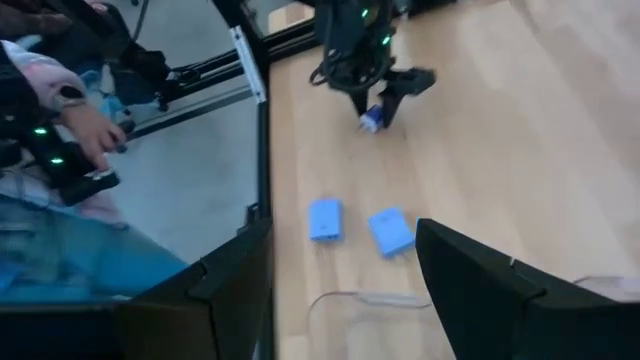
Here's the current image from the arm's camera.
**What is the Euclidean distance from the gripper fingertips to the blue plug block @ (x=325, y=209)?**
14.3 inches

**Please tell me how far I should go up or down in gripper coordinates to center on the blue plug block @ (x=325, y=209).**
6.0 inches down

